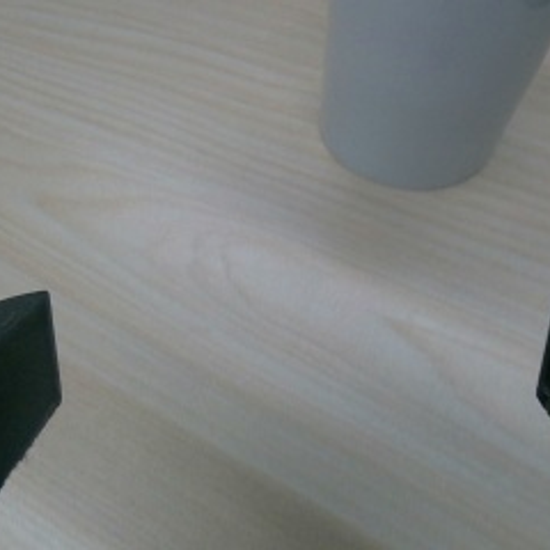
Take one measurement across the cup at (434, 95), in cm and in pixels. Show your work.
Actual size ≈ 7.8 cm
Edge pixels: (321, 95), (523, 95)
Size in the image = 523 − 321 = 202 px
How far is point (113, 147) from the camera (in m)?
0.24
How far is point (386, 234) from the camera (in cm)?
20.6
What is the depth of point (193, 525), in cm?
15.3
